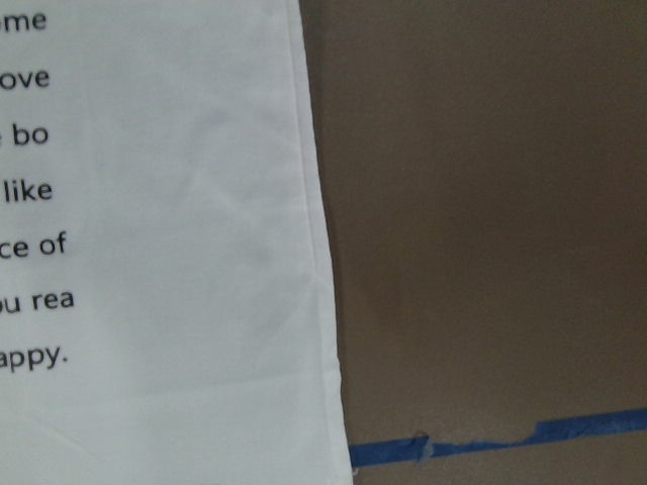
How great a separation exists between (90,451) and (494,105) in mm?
216

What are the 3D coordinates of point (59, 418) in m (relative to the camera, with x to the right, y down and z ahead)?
(-0.106, 0.071, 0.186)

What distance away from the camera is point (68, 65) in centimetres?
17.6

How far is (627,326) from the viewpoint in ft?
0.660

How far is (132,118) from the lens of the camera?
0.180 metres

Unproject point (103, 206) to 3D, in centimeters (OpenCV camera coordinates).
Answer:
(-8.6, -1.3, 18.1)

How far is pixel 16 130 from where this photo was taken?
176mm

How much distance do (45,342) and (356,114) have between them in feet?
0.498

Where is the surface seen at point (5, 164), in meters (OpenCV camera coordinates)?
(-0.121, -0.029, 0.176)

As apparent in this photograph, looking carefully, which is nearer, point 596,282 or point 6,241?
point 6,241

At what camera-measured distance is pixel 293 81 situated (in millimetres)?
183

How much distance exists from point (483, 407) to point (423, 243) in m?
0.076

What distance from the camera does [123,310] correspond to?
0.606 ft

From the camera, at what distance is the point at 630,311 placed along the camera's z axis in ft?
0.659

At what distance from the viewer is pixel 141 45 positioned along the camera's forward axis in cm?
17.8

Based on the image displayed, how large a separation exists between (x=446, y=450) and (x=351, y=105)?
150 millimetres

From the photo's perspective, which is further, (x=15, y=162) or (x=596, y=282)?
(x=596, y=282)

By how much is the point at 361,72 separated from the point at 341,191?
0.048 metres

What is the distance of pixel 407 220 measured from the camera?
19.2cm

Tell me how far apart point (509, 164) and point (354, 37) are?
81 millimetres
